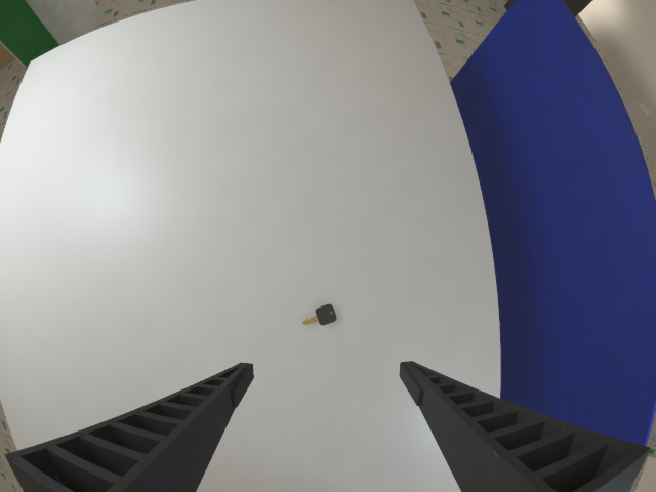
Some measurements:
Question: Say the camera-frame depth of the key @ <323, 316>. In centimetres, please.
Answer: 33.7 centimetres from the camera.

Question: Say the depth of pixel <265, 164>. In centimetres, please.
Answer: 35.6 centimetres from the camera.

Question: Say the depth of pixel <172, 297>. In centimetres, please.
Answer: 32.0 centimetres from the camera.

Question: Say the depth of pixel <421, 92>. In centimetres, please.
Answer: 40.4 centimetres from the camera.

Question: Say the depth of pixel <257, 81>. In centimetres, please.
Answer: 37.2 centimetres from the camera.

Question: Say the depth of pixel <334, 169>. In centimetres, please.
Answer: 36.7 centimetres from the camera.

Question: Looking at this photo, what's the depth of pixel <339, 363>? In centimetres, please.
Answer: About 33.5 centimetres from the camera.

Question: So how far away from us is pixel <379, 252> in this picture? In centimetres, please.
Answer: Roughly 35.9 centimetres.

